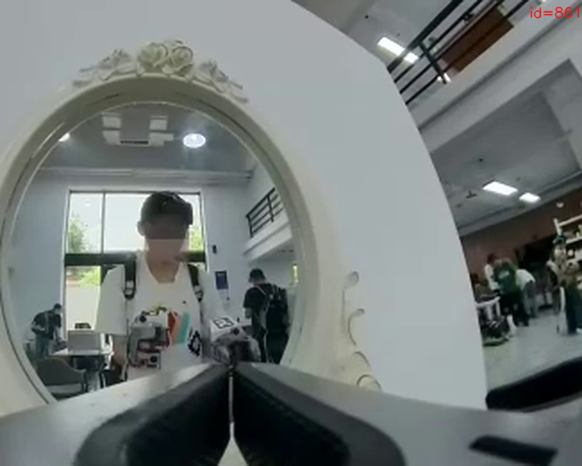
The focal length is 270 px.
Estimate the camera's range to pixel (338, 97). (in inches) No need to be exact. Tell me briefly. Close to 27 in.
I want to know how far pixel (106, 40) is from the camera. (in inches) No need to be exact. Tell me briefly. Somewhere near 14 in.
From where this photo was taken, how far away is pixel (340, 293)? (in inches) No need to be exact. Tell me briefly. 17 in.
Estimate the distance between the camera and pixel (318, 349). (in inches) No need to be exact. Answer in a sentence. I'd say 15 in.
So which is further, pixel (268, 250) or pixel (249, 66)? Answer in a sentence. It would be pixel (249, 66).
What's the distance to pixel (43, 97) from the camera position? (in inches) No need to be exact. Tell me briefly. Approximately 11 in.
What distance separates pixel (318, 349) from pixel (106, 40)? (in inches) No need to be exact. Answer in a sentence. It comes to 26 in.
